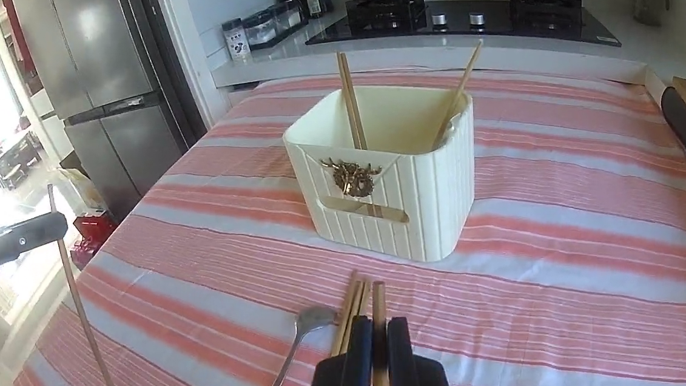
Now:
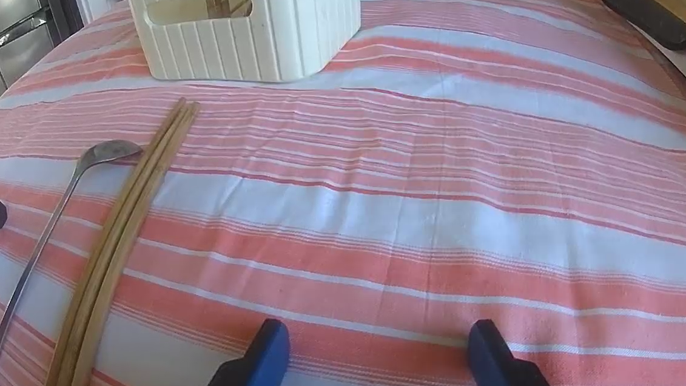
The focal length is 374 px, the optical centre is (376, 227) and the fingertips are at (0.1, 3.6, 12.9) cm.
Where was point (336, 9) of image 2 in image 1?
[461, 204]
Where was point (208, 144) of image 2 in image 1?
[386, 316]
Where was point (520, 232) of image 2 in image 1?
[563, 383]
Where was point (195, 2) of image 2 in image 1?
[362, 205]
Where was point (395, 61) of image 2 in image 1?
[501, 246]
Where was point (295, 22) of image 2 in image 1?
[438, 228]
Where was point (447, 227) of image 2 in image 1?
[525, 381]
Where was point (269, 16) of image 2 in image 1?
[421, 228]
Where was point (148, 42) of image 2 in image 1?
[319, 216]
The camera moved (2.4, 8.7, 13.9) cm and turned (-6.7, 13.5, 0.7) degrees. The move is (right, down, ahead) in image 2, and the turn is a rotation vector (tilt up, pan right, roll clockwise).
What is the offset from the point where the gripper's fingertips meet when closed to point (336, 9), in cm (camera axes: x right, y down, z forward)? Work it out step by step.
Same point in image 1: (461, 204)
Lens distortion: too large to triangulate
Depth ≈ 22.9 cm
Right of the camera ≈ -2.8 cm
Down from the camera ≈ -15.3 cm
Offset = (right, down, depth) - fingertips = (-2.8, -15.3, 22.9) - (0.1, 3.6, 12.9) = (-2.9, -18.9, 10.0) cm
If I closed now, would that point be between the fingertips? no
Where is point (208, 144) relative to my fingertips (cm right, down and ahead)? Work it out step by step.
Same point in image 1: (386, 316)
Lens distortion: too large to triangulate
Depth ≈ 18.8 cm
Right of the camera ≈ -9.3 cm
Down from the camera ≈ -4.6 cm
Offset = (right, down, depth) - fingertips = (-9.3, -4.6, 18.8) - (0.1, 3.6, 12.9) = (-9.4, -8.2, 5.9) cm
If I closed now, would that point be between the fingertips? no
